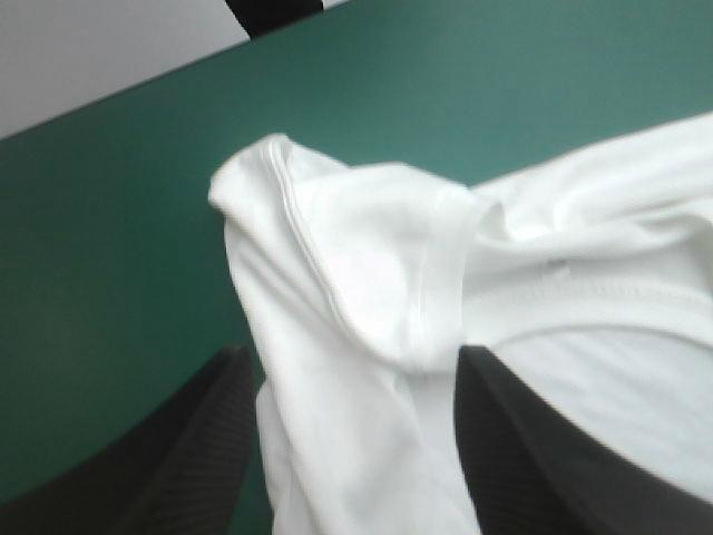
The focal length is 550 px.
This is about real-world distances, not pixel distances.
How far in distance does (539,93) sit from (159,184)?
22.4 centimetres

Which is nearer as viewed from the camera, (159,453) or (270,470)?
(159,453)

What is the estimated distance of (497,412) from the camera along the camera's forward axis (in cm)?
9.1

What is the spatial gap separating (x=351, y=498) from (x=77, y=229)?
0.21m

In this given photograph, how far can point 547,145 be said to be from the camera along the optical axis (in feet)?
0.99

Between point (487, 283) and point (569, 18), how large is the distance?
0.18m

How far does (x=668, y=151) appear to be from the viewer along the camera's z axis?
284mm

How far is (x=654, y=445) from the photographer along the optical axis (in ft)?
0.80

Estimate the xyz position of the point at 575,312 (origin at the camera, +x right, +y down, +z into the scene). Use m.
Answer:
(0.107, 0.035, 0.265)

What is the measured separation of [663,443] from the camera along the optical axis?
0.800ft

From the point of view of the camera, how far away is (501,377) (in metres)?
0.10

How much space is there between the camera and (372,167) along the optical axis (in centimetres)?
29.6

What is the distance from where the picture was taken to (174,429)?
0.08 m

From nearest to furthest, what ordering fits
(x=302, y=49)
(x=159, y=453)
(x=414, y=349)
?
(x=159, y=453) → (x=414, y=349) → (x=302, y=49)

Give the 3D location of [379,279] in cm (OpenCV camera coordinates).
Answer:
(1.3, 1.9, 27.1)

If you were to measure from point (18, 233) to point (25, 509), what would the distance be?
299 mm

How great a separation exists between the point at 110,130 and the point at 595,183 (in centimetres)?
27.8

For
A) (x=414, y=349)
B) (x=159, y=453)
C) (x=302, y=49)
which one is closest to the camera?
(x=159, y=453)

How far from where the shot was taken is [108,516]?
2.39 inches

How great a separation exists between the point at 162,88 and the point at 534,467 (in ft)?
1.09

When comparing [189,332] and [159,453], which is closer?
[159,453]

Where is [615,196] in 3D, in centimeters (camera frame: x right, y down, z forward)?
(13.0, -2.2, 27.5)
